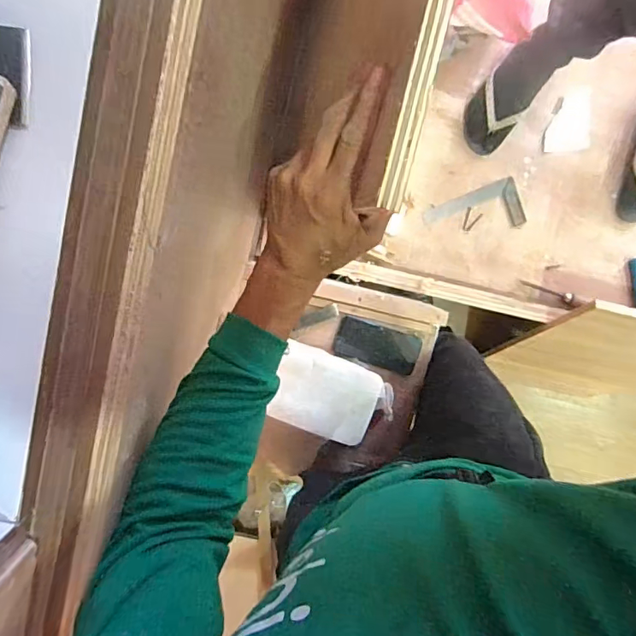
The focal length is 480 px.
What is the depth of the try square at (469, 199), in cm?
101.9
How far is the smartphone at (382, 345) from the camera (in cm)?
89.9
